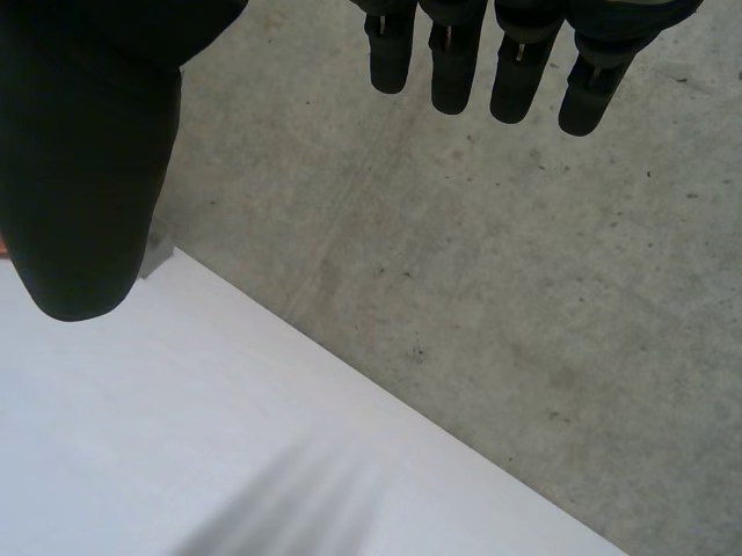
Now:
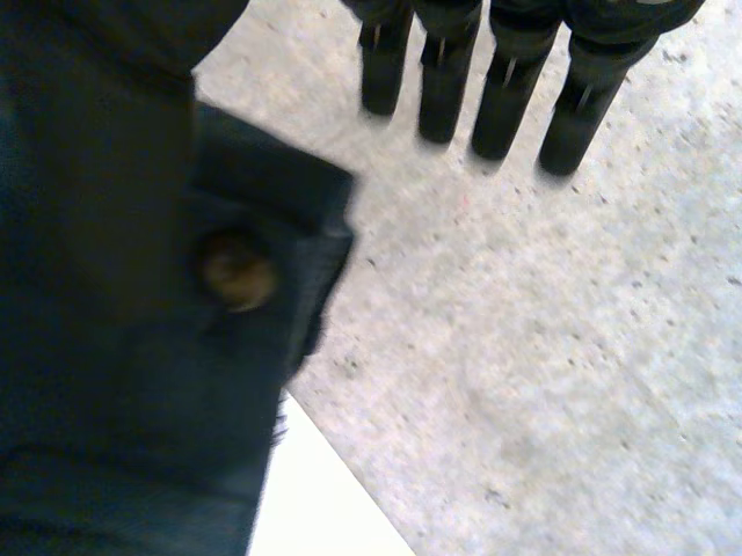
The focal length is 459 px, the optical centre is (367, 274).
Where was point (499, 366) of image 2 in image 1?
[527, 320]
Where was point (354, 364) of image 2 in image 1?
[420, 352]
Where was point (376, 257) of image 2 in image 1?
[409, 270]
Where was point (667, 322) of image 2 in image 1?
[647, 245]
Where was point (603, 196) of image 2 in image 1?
[565, 165]
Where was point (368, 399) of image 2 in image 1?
[439, 374]
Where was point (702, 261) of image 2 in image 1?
[660, 188]
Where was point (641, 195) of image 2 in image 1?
[595, 153]
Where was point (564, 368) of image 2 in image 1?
[577, 306]
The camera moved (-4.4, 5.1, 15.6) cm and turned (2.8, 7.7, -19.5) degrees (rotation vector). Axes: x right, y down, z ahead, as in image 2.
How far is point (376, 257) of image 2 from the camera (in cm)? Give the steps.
Match in image 1: (409, 270)
Lens distortion: small
Corrected for the turn = (409, 270) rotated by (-2.8, -7.7, 19.5) degrees = (344, 296)
Shift in y = 296 − 257 = 39 px
Pixels from centre = 296 − 274 = 22 px
Depth = (focal length × move down − pixels from centre × move ahead) ÷ shift = (459 × 5.1 − 22 × 15.6) ÷ 39 = (2340.9 − 343.2) ÷ 39 = 1997.7 ÷ 39 = 51.2 cm
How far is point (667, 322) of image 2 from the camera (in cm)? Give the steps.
Match in image 1: (647, 245)
Lens distortion: small
Corrected for the turn = (647, 245) rotated by (-2.8, -7.7, 19.5) degrees = (561, 347)
Shift in x = 561 − 667 = -106 px
Pixels from centre = 561 − 367 = 194 px
Depth = (focal length × move right − pixels from centre × move ahead) ÷ shift = (459 × (-4.4) − 194 × 15.6) ÷ (-106) = (-2019.6 − 3026.4) ÷ (-106) = -5046 ÷ (-106) = 47.6 cm
